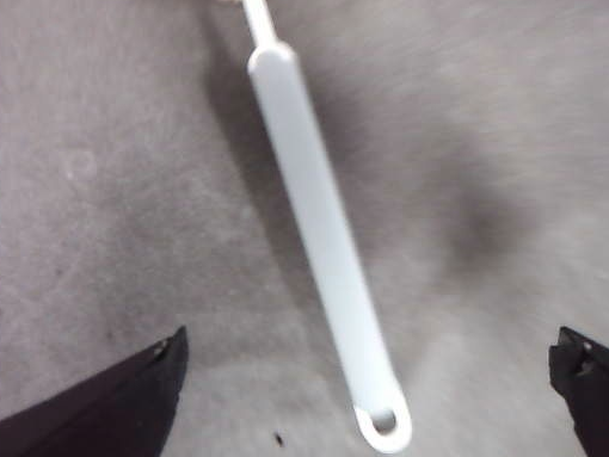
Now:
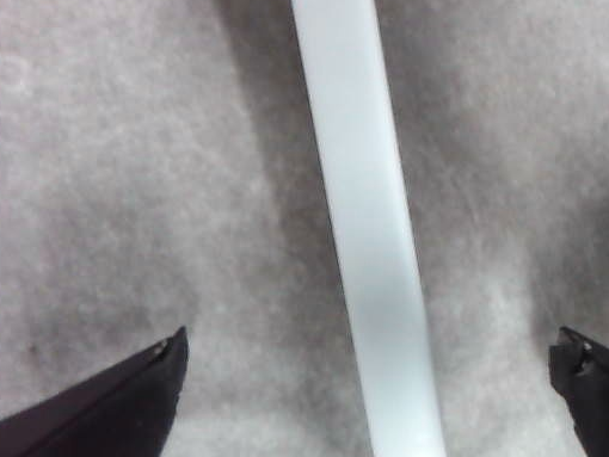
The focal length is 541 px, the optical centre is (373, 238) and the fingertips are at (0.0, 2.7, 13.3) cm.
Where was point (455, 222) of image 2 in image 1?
[377, 219]
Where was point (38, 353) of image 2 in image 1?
[112, 337]
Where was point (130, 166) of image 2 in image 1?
[164, 209]
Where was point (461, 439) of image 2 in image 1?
[400, 355]
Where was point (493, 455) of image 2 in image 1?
[422, 363]
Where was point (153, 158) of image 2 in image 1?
[179, 202]
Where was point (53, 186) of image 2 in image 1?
[114, 228]
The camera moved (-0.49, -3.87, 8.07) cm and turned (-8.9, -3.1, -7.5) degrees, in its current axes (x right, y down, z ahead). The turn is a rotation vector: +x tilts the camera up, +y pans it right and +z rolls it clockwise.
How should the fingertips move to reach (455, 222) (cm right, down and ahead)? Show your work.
Match in image 1: (377, 219)
Lens distortion: small
Without the rotation = (377, 219) rotated by (8.9, 3.1, 7.5) degrees = (415, 136)
Shift in y = 136 − 222 = -86 px
Pixels from centre = 136 − 238 = -102 px
Depth = (focal length × move down − pixels from centre × move ahead) ÷ shift = (541 × (-3.87) − (-102) × 8.07) ÷ (-86) = (-2093.67 − (-823.14)) ÷ (-86) = -1270.53 ÷ (-86) = 14.8 cm
Right of the camera = (x − centre x) × depth ÷ focal length = (455 − 373) × 14.8 ÷ 541 = 2.2 cm
Down from the camera = (y − centre y) × depth ÷ focal length = (222 − 238) × 14.8 ÷ 541 = -0.4 cm
From the fingertips = (right, down, depth) − fingertips = (2.2, -0.4, 14.8) − (0.0, 2.7, 13.3) = (2.2, -3.1, 1.5) cm
Would the fingertips close on that exact spot? no
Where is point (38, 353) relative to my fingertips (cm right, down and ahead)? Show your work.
Match in image 1: (112, 337)
Lens distortion: small
Without the rotation = (112, 337) rotated by (8.9, 3.1, 7.5) degrees = (145, 219)
Shift in y = 219 − 353 = -134 px
Pixels from centre = 219 − 238 = -19 px
Depth = (focal length × move down − pixels from centre × move ahead) ÷ shift = (541 × (-3.87) − (-19) × 8.07) ÷ (-134) = (-2093.67 − (-153.33)) ÷ (-134) = -1940.34 ÷ (-134) = 14.5 cm
Right of the camera = (x − centre x) × depth ÷ focal length = (38 − 373) × 14.5 ÷ 541 = -9.0 cm
Down from the camera = (y − centre y) × depth ÷ focal length = (353 − 238) × 14.5 ÷ 541 = 3.1 cm
From the fingertips = (right, down, depth) − fingertips = (-9.0, 3.1, 14.5) − (0.0, 2.7, 13.3) = (-9.0, 0.4, 1.2) cm
Would the fingertips close on that exact spot? no
